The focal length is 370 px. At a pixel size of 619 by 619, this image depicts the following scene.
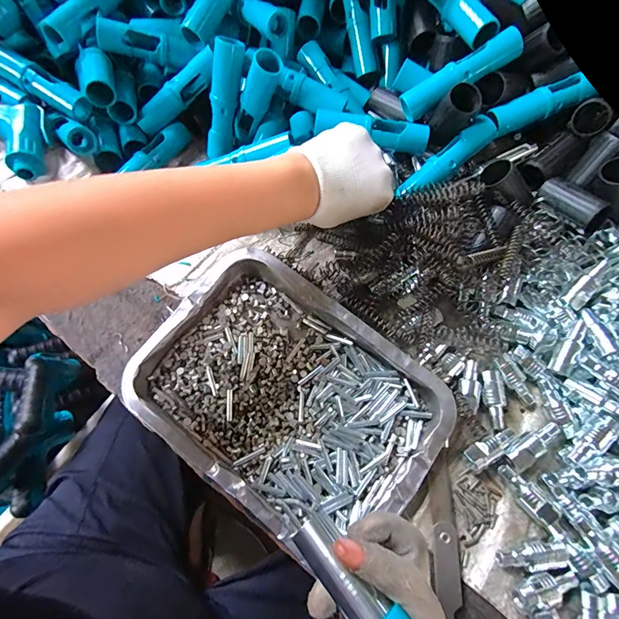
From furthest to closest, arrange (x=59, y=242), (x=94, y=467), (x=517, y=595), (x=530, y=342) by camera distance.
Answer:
(x=94, y=467), (x=530, y=342), (x=517, y=595), (x=59, y=242)

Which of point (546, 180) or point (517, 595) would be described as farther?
point (546, 180)

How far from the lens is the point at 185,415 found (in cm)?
33.3

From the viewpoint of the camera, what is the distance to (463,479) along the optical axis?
328mm

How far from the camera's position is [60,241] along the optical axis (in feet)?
0.679

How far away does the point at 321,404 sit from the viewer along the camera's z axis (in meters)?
0.332

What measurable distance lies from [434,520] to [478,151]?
363mm

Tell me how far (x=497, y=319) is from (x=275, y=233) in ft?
0.818

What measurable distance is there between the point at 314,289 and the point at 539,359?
225mm

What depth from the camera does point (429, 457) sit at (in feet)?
1.021

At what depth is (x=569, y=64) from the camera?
0.405m

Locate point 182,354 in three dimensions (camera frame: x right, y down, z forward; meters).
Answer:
(-0.119, 0.042, 0.352)

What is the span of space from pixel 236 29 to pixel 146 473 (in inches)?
22.40

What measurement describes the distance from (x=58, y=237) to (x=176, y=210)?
67 millimetres

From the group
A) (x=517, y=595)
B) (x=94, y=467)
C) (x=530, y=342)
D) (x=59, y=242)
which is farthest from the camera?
(x=94, y=467)

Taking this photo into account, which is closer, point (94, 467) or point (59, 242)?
point (59, 242)

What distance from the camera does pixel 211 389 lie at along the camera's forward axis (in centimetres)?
34.3

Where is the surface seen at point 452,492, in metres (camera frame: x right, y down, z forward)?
(0.124, 0.158, 0.324)

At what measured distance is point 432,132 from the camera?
1.303 ft

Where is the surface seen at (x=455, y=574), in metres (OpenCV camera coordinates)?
(0.116, 0.210, 0.297)

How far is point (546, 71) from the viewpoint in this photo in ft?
1.371

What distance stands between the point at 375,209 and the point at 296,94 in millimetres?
171

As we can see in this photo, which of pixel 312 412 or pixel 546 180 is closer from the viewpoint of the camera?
pixel 312 412
